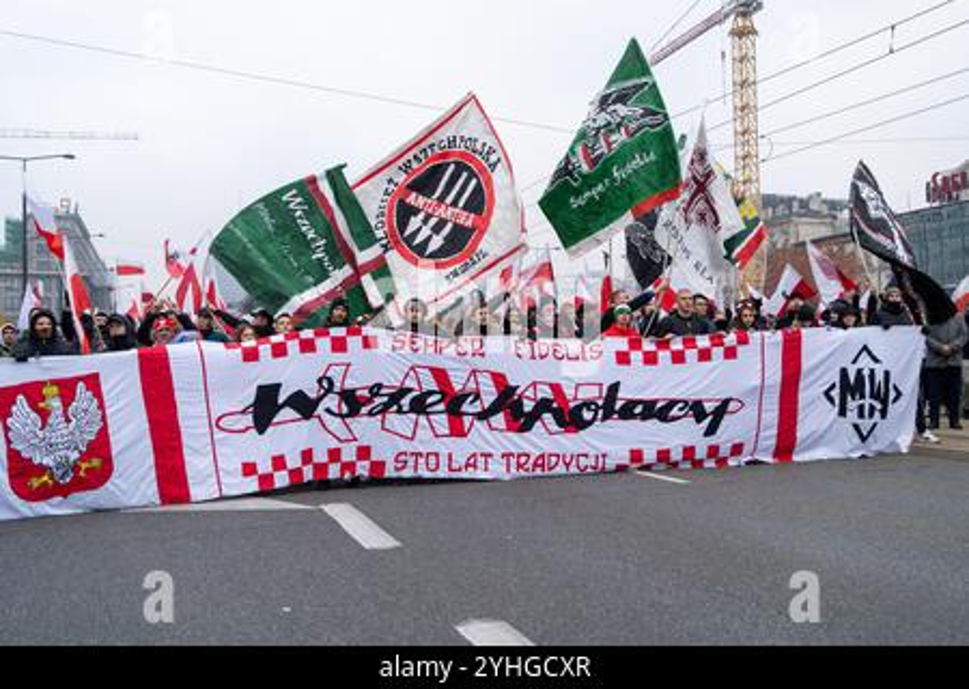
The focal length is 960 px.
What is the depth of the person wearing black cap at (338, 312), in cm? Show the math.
Edge pixels: (338, 298), (338, 327)
Actual size: about 27.7 cm
Size in pixels = 327 - 298 = 29 px
Distance from the camera = focal length * actual size / size in pixels = 960 * 27.7 / 29 = 917.0 cm
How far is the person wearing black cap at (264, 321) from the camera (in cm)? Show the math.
Edge pixels: (263, 308), (263, 337)
Actual size: about 29.3 cm
Size in pixels = 337 - 308 = 29 px
Distance from the camera = focal length * actual size / size in pixels = 960 * 29.3 / 29 = 969.9 cm
